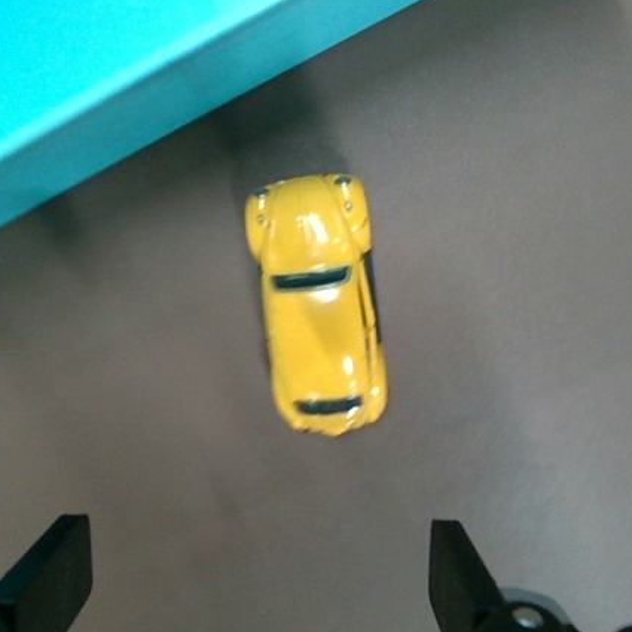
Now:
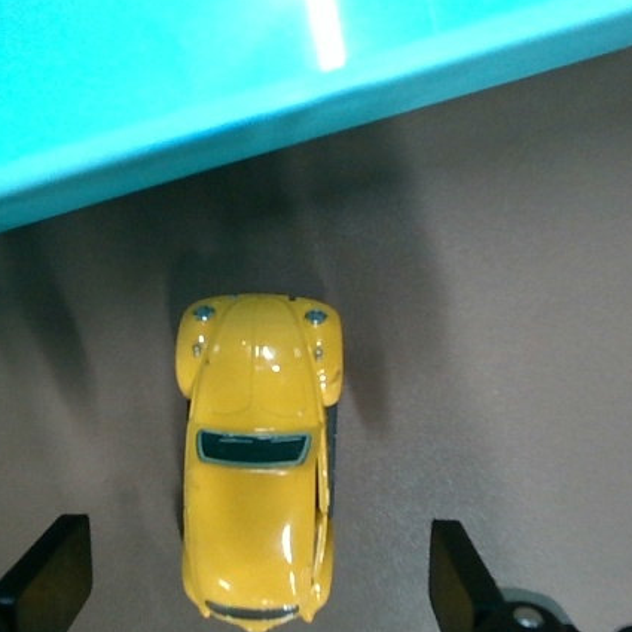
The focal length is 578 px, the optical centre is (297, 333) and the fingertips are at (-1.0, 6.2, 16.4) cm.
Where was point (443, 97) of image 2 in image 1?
out of view
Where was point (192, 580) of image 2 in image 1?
[282, 387]
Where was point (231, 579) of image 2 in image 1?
[310, 378]
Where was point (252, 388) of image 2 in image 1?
[304, 238]
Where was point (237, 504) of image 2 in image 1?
[306, 318]
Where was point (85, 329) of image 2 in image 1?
[177, 230]
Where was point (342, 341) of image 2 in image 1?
[366, 198]
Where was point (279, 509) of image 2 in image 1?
[337, 318]
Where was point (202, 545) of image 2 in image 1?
[286, 355]
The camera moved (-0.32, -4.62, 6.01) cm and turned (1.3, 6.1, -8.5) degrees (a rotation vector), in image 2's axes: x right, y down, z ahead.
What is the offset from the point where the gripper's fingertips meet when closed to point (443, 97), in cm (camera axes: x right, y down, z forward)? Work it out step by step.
Same point in image 1: out of view, so can't triangulate
Depth ≈ 14.8 cm
Right of the camera = (x - centre x) · depth / focal length = (443 - 297) · 14.8 / 578 = 3.7 cm
Down from the camera = (y - centre y) · depth / focal length = (97 - 333) · 14.8 / 578 = -6.0 cm
Offset = (right, down, depth) - fingertips = (3.7, -6.0, 14.8) - (-1.0, 6.2, 16.4) = (4.7, -12.2, -1.6) cm
Between the fingers? no
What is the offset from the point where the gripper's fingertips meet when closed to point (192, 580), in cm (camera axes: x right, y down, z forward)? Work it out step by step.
Same point in image 1: (282, 387)
Lens distortion: small
With the camera's turn undone = (282, 387) rotated by (-1.3, -6.1, 8.5) degrees = (211, 393)
Parallax in y = 393 - 580 = -187 px
Pixels from centre = 393 - 333 = 60 px
Depth = (focal length · move down - pixels from centre · move ahead) / parallax = (578 · (-4.62) - 60 · 6.01) / (-187) = (-2670.36 - 360.6) / (-187) = -3030.96 / (-187) = 16.2 cm
Right of the camera = (x - centre x) · depth / focal length = (192 - 297) · 16.2 / 578 = -2.9 cm
Down from the camera = (y - centre y) · depth / focal length = (580 - 333) · 16.2 / 578 = 6.9 cm
Offset = (right, down, depth) - fingertips = (-2.9, 6.9, 16.2) - (-1.0, 6.2, 16.4) = (-1.9, 0.7, -0.2) cm
Between the fingers? yes
